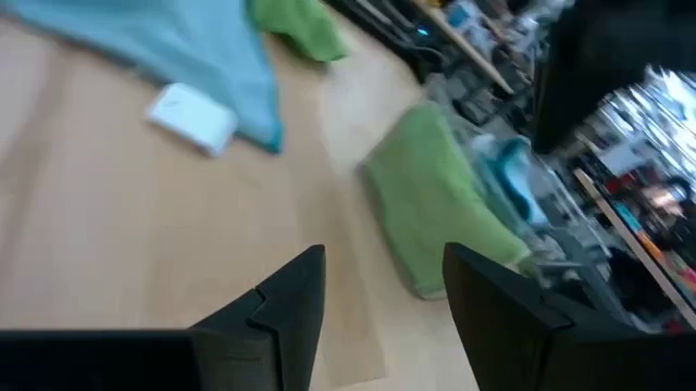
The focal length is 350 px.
1. Of the two sideways gaps around the cloth located at 189,41, is the gap to the left border the smaller one?
Yes.
2. If the photo were mistakenly rotated 180 degrees and then flipped top-to-bottom, which side of centre would the white tag located at 185,112 be on, right or left?
Right.
3. Would a gripper entering from the right border of the photo reach the white tag located at 185,112 sooner than one entering from the left border?
No.
